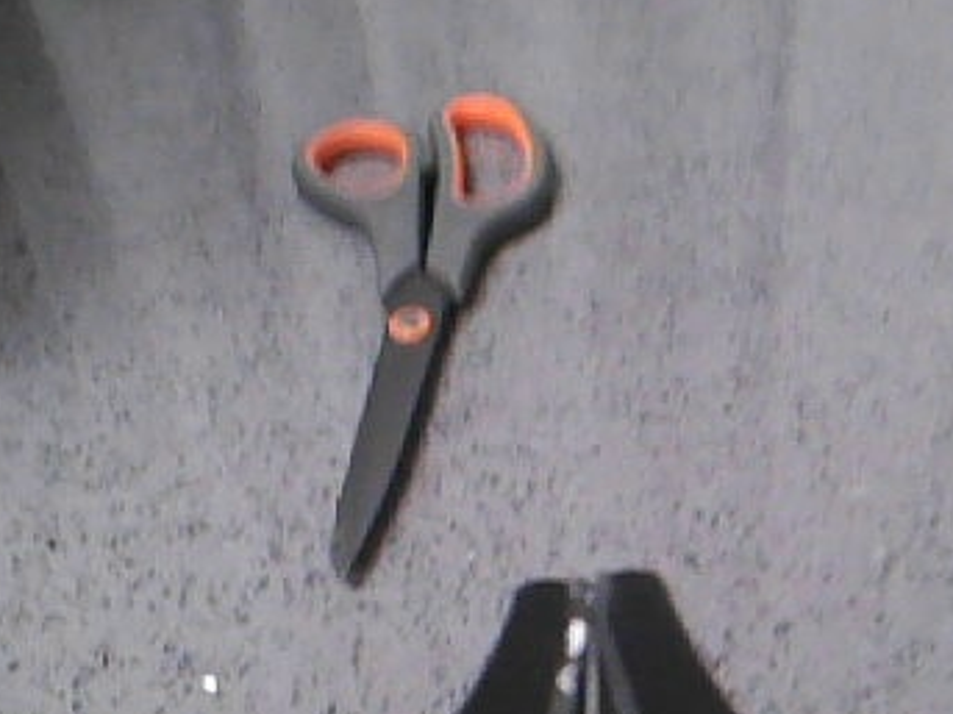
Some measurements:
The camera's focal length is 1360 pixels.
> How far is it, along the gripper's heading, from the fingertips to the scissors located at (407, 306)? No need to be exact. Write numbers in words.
twenty-four centimetres
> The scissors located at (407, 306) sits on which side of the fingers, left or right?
left
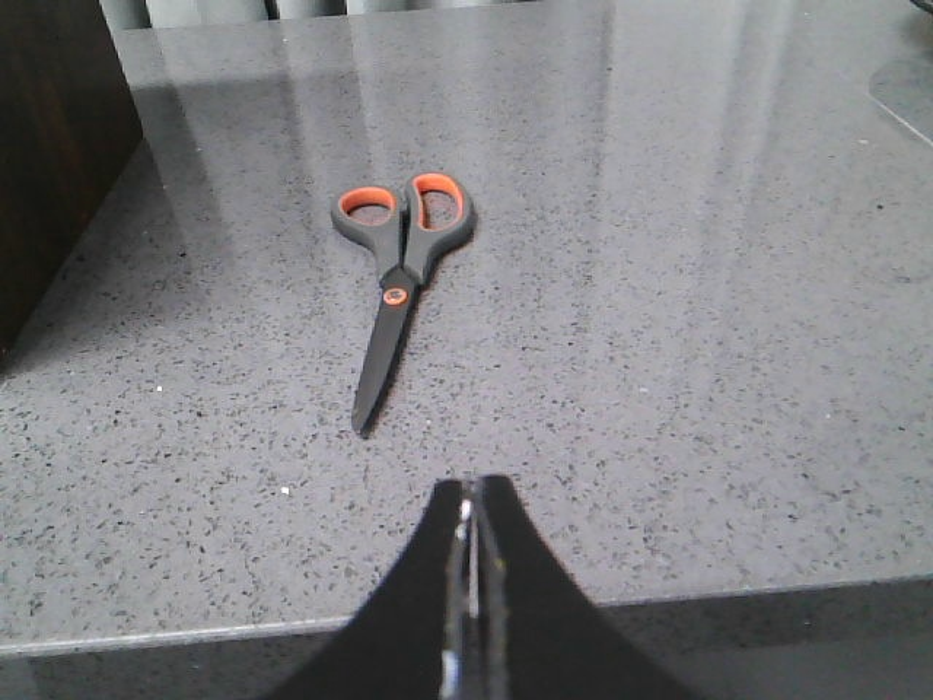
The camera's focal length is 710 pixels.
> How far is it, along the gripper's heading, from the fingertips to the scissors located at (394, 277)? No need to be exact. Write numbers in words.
twenty-four centimetres
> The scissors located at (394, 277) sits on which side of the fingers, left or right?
left
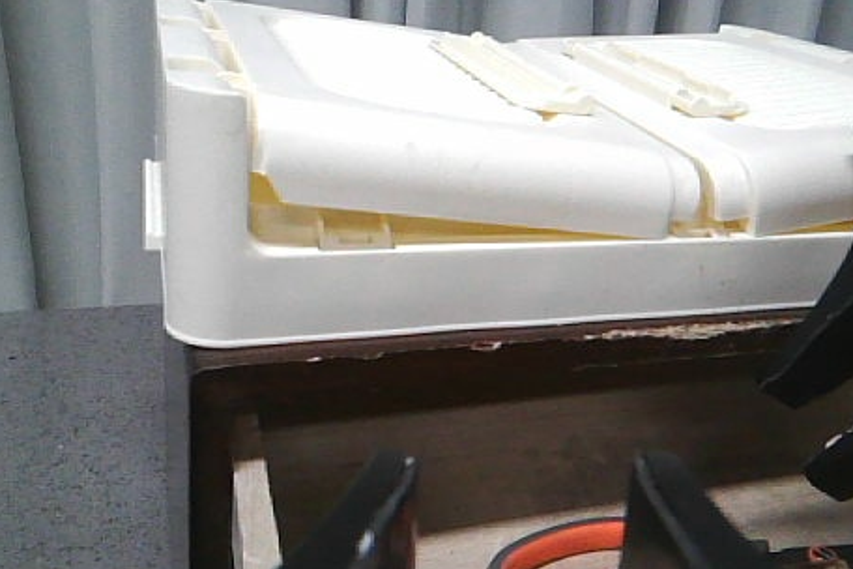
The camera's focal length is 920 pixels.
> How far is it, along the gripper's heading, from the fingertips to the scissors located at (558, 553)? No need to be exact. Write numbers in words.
sixteen centimetres
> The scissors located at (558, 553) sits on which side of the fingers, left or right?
right
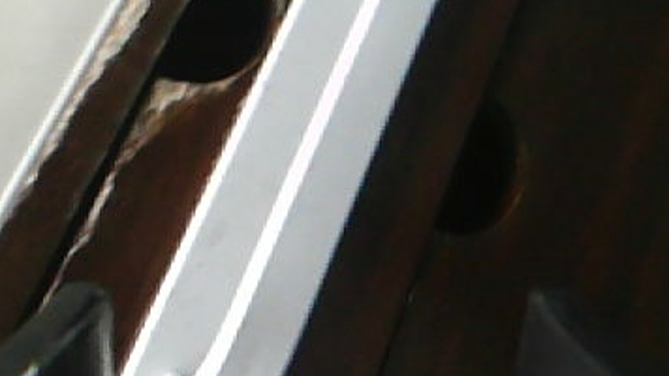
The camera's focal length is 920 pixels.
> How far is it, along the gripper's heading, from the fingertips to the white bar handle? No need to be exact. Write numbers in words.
nine centimetres
